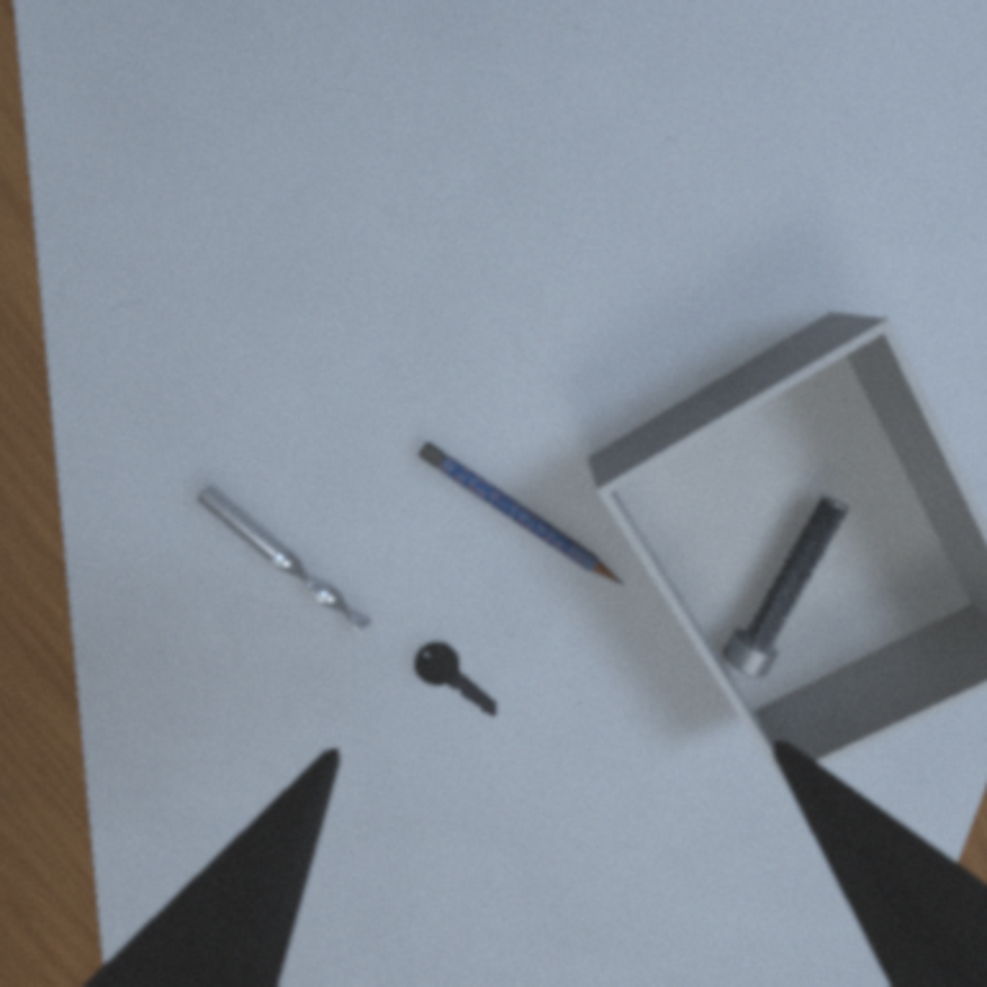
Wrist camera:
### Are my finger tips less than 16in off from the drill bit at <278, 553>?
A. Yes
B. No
A

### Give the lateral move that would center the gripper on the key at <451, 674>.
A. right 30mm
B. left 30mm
B

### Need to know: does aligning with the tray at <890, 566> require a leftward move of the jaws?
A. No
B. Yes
A

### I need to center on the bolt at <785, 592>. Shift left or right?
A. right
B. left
A

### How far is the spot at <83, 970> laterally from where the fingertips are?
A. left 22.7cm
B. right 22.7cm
A

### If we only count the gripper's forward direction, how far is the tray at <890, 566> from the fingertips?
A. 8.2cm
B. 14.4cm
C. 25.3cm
B

